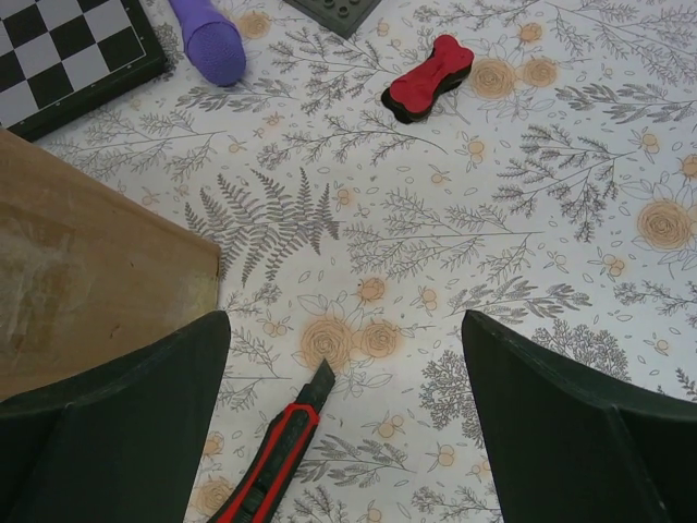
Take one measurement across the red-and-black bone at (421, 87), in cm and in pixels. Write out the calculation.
Real size ≈ 7.6 cm
Endpoints: (394, 115), (462, 47)
Size in pixels = √((462 − 394)² + (115 − 47)²) = 96 px
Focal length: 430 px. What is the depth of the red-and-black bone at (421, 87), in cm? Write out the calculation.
Distance from the camera = focal length × real size ÷ size in pixels = 430 × 7.6 ÷ 96 = 34.0 cm
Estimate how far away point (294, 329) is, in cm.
33.9
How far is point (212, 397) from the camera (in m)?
0.133
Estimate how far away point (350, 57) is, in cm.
38.0
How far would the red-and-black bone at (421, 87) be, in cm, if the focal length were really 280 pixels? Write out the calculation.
Distance from the camera = focal length × real size ÷ size in pixels = 280 × 7.6 ÷ 96 = 22.2 cm
